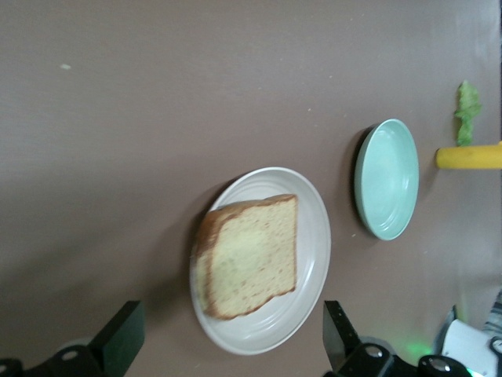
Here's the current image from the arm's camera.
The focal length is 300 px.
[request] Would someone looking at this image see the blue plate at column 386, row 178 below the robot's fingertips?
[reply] no
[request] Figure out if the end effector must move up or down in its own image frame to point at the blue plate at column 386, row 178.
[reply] up
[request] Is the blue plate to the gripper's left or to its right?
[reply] right
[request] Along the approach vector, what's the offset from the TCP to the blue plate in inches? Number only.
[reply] 14.7
